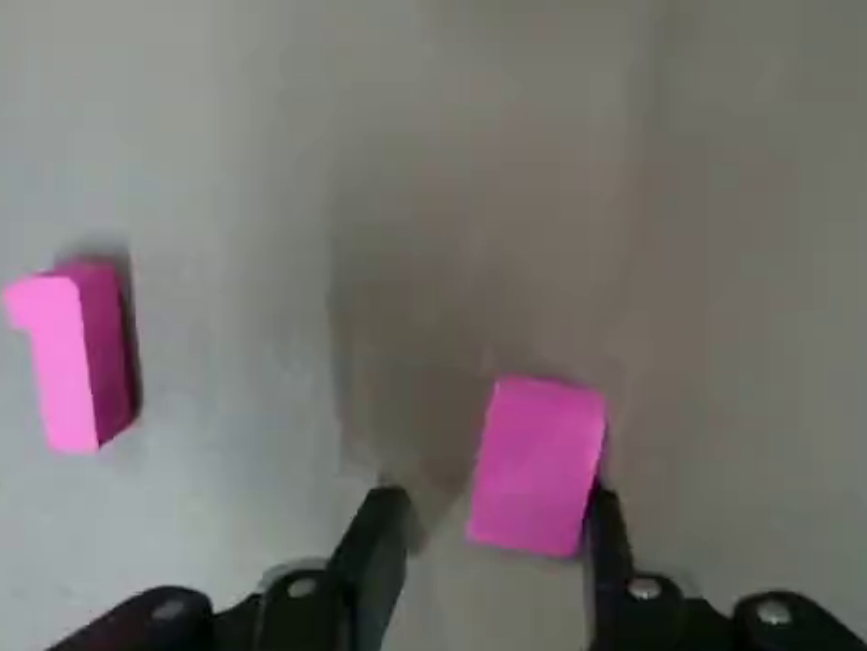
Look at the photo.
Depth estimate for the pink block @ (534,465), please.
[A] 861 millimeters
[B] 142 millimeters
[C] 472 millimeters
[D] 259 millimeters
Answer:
B
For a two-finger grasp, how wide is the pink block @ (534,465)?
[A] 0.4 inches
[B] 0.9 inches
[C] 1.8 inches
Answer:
B
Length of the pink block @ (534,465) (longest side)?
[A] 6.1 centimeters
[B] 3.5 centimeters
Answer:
B
